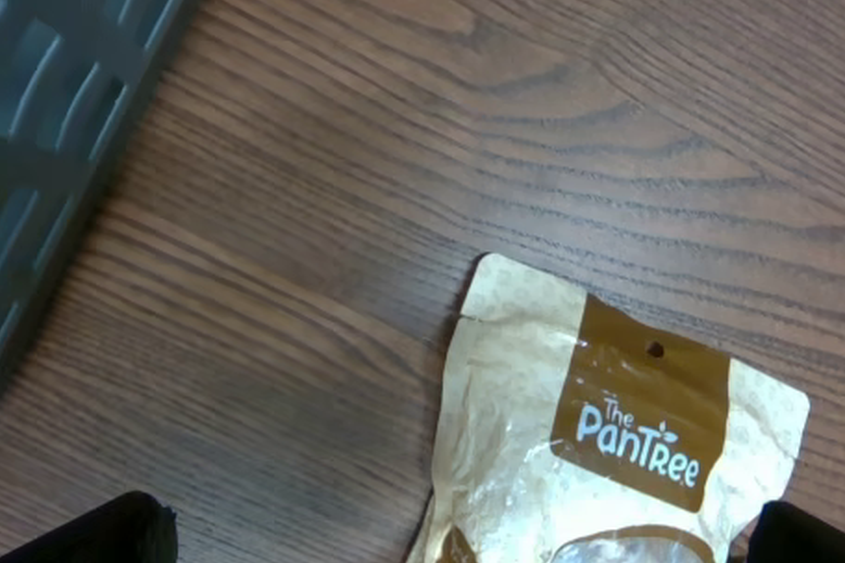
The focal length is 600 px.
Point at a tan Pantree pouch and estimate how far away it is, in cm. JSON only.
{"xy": [619, 437], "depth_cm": 21.4}
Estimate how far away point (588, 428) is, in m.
0.212
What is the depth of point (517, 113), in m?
0.233
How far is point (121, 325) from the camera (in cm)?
22.6
